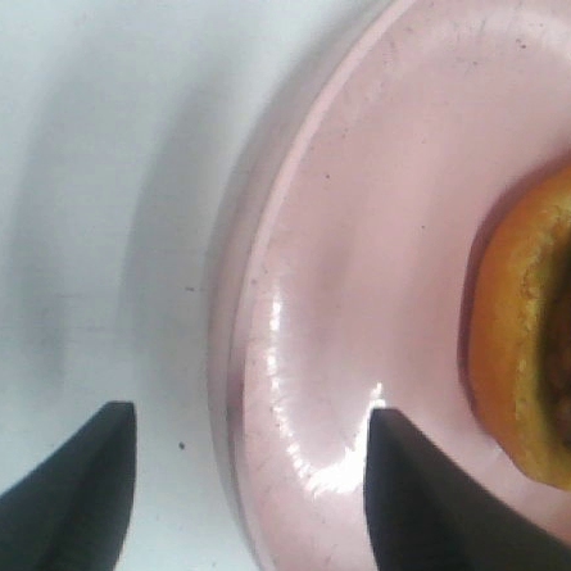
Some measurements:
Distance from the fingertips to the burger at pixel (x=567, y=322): 0.089 m.
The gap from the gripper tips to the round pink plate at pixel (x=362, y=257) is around 0.067 m.
